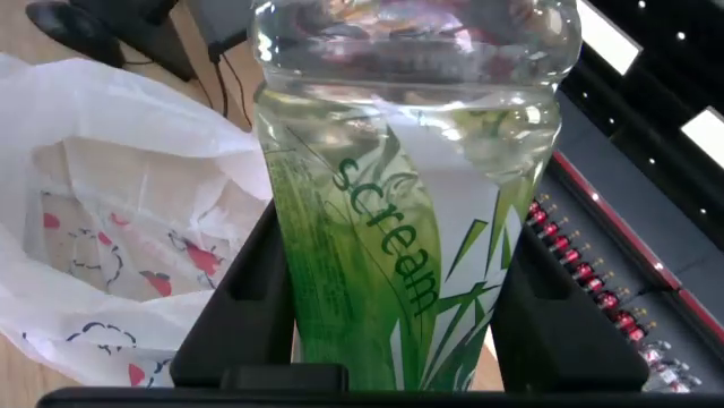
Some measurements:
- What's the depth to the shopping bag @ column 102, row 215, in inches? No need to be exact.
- 10 in
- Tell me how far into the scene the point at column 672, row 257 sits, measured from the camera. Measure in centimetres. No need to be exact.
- 166 cm
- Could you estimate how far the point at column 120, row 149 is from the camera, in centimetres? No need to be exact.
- 30 cm
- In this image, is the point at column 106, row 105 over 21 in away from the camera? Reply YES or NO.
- NO
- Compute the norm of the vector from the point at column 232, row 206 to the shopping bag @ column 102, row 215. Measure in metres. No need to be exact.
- 0.14 m
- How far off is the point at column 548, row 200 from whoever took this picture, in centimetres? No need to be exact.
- 185 cm
